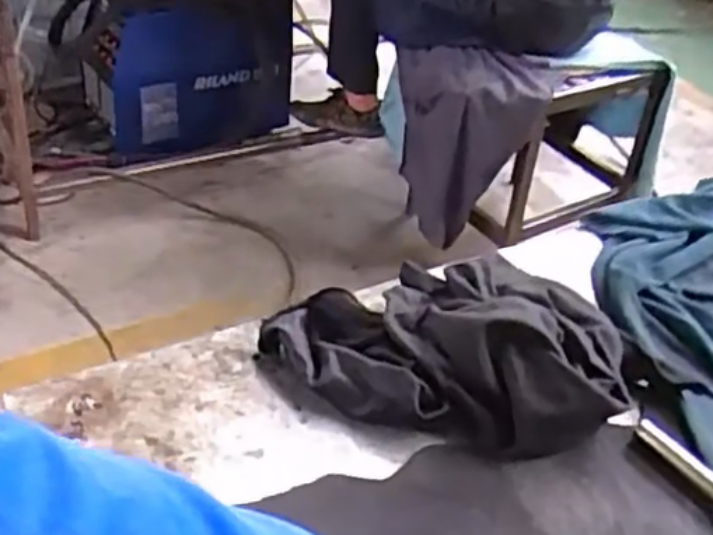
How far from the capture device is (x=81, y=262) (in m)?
1.733

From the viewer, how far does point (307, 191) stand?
1.985 metres

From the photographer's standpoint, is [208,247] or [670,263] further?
[208,247]

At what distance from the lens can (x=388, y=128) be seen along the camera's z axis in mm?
2018

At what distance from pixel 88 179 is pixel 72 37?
471mm

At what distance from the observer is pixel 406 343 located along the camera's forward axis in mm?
555

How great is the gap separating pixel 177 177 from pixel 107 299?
42.3 centimetres

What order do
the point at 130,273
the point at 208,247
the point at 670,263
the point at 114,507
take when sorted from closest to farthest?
the point at 114,507
the point at 670,263
the point at 130,273
the point at 208,247

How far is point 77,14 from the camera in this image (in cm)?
208.1

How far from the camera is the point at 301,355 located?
1.857ft

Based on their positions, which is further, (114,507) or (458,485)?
(458,485)

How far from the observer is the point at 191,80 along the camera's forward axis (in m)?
2.067

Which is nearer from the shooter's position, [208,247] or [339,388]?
[339,388]

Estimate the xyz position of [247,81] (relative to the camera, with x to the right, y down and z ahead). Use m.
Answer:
(-0.270, -0.458, 2.114)

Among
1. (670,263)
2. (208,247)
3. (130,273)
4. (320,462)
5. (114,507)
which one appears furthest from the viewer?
(208,247)

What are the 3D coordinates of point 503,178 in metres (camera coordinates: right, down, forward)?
(0.338, -0.205, 1.998)

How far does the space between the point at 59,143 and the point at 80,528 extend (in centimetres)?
198.3

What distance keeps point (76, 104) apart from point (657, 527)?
6.341ft

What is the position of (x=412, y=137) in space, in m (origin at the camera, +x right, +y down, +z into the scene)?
(0.116, -0.269, 1.793)

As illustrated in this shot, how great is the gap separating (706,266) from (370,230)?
1314 millimetres

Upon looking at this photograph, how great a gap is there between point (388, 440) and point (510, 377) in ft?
0.285

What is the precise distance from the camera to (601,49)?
5.761 feet

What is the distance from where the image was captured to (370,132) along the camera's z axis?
2.054 meters
